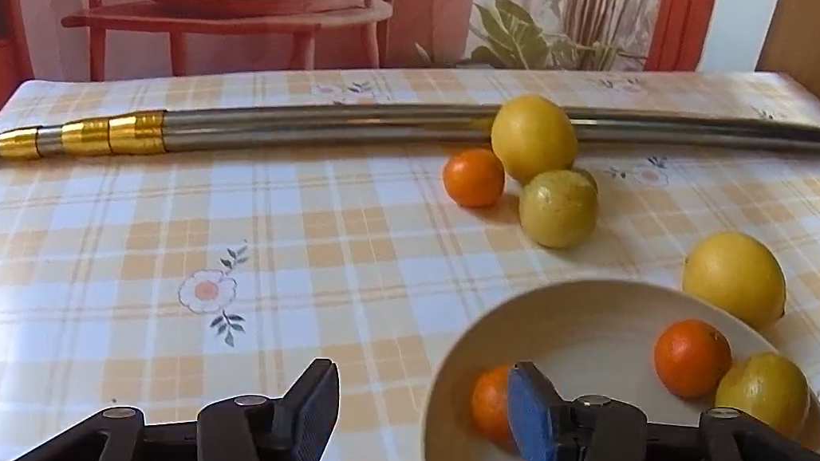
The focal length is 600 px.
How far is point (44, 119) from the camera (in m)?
0.421
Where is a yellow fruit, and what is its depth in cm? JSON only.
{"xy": [730, 270], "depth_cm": 28.5}
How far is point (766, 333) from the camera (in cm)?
31.2
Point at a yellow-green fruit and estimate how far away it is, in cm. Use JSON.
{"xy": [561, 202], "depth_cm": 33.4}
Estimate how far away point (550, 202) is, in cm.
33.5
